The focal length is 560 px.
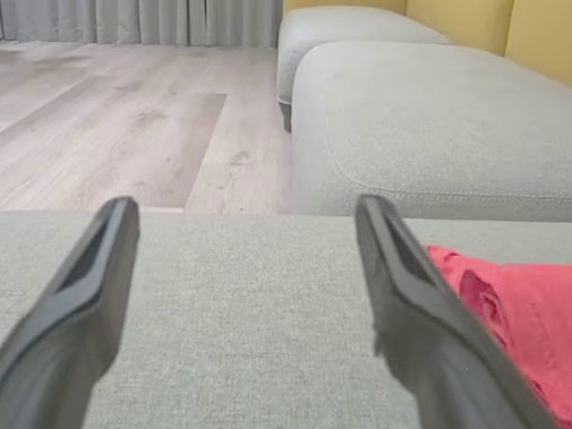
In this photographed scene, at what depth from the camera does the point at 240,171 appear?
5.052 ft

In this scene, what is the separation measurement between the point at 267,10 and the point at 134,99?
1561 mm

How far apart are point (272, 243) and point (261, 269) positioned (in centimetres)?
4.6

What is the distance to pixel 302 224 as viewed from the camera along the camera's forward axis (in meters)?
0.471

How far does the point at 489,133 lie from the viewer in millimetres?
752

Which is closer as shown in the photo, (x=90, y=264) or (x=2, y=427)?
(x=2, y=427)

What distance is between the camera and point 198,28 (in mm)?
3476

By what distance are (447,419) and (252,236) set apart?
14.54 inches

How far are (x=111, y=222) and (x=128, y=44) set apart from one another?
12.060ft

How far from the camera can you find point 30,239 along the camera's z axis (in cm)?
42.4

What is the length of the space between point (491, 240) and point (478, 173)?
236mm

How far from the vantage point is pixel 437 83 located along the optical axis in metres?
0.994

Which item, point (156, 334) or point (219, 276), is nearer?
point (156, 334)

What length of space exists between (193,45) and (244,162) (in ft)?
7.192

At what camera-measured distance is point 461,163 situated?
681mm

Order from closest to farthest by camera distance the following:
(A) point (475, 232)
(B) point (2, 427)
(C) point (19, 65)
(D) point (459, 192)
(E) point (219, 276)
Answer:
(B) point (2, 427), (E) point (219, 276), (A) point (475, 232), (D) point (459, 192), (C) point (19, 65)

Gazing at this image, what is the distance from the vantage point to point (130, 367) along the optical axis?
28.8cm

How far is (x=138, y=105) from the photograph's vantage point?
211.9 cm

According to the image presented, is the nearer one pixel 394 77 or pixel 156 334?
pixel 156 334

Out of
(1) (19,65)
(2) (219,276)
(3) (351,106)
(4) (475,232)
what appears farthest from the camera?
(1) (19,65)

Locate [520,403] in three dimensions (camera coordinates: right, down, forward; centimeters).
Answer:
(2.6, 2.1, 6.7)

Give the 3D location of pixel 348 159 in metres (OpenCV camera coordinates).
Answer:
(0.079, -0.072, 0.719)

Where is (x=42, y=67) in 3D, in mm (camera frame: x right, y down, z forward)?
(-1272, -768, 2749)
